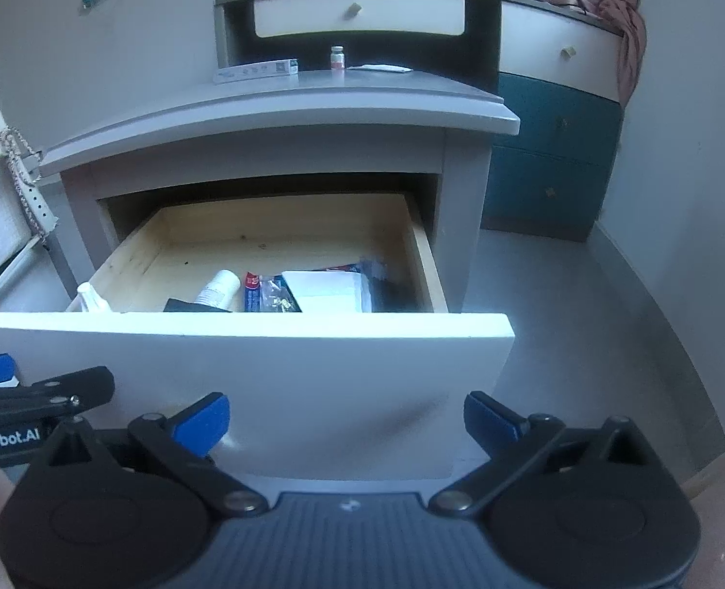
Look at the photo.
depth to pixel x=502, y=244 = 1.060 m
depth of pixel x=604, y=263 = 0.953 m
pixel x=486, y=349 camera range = 0.148 m
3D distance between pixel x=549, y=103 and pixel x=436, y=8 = 0.395 m
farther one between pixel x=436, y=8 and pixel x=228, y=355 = pixel x=436, y=8
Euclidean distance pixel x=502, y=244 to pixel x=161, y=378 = 1.069 m
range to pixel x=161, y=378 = 0.156 m
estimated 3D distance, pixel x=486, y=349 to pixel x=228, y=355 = 0.111 m
